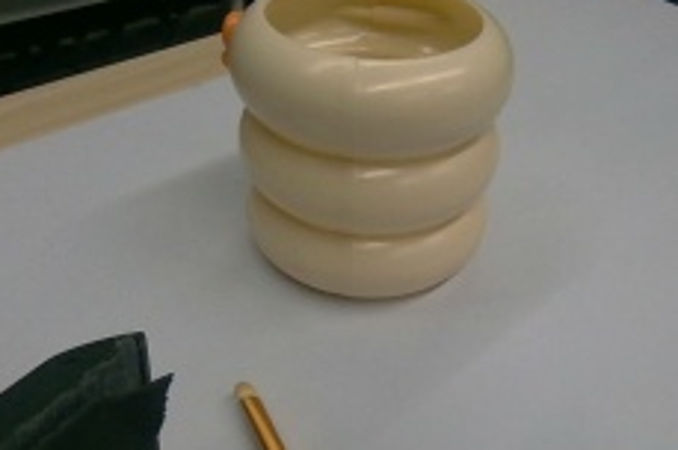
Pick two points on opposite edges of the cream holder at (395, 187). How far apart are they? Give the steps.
True span ≈ 9.5 cm
Opposite edges: (241, 136), (495, 136)
Apparent span = 495 - 241 = 254 px
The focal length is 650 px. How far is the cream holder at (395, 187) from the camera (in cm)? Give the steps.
Depth = focal length * true span / apparent span = 650 * 9.5 / 254 = 24.3 cm
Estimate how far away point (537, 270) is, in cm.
29.3
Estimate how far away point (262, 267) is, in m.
0.278
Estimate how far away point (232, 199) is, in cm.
31.0
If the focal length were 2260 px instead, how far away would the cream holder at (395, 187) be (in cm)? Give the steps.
Depth = focal length * true span / apparent span = 2260 * 9.5 / 254 = 84.5 cm
